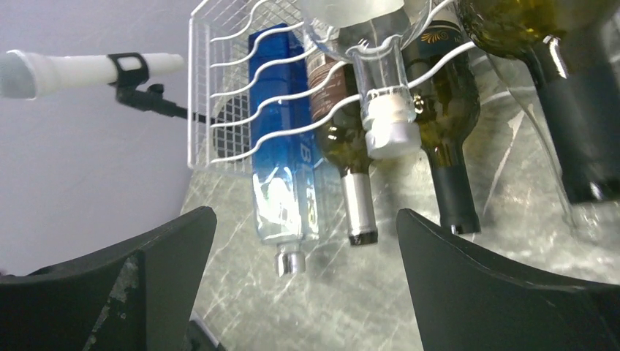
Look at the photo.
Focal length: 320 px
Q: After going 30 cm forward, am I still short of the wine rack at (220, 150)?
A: No
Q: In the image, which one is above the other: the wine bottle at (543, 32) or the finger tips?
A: The wine bottle at (543, 32)
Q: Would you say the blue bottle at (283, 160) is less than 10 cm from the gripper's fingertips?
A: No
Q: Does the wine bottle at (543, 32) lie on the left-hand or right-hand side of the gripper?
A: Right
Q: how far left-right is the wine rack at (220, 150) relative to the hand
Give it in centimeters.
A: Left: 10.8 cm
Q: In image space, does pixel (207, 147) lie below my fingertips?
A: No
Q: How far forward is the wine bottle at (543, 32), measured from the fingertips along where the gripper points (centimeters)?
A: 6.0 cm
